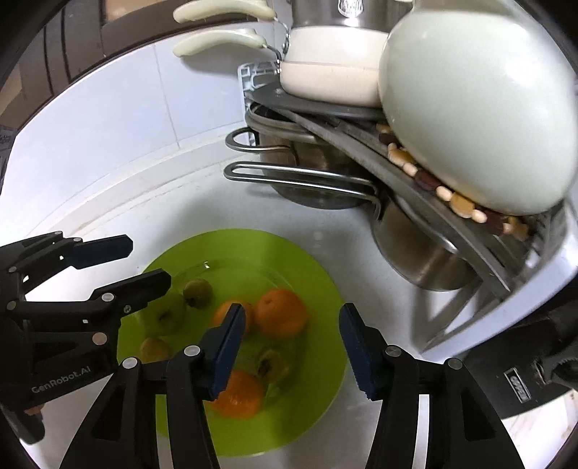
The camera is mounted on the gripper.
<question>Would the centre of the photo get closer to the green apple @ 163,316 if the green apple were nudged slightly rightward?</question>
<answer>yes</answer>
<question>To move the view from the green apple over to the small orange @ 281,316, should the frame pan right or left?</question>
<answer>right</answer>
